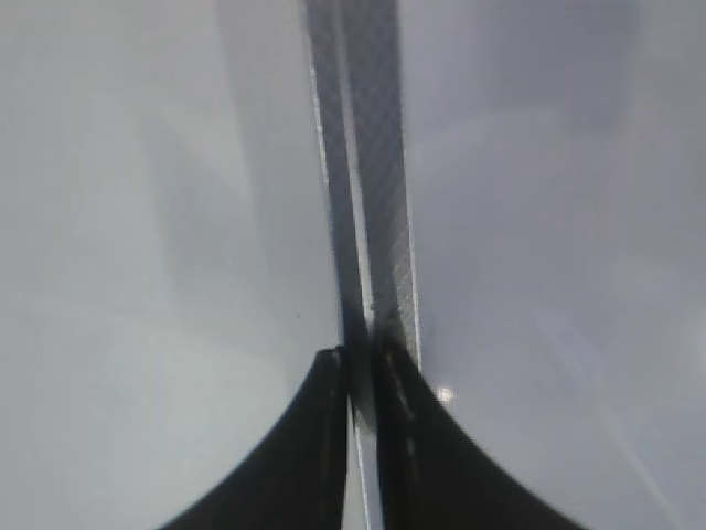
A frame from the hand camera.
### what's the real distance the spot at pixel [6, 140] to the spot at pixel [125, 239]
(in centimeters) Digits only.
2.6

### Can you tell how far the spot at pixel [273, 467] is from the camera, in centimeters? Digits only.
7.4

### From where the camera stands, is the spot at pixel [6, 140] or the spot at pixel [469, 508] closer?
spot at pixel [469, 508]

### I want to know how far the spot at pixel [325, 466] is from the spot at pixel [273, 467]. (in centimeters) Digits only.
0.7

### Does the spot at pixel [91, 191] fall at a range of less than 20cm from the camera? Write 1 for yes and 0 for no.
1

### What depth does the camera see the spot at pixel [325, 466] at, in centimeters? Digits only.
7.5

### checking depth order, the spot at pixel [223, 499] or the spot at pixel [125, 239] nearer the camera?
spot at pixel [223, 499]

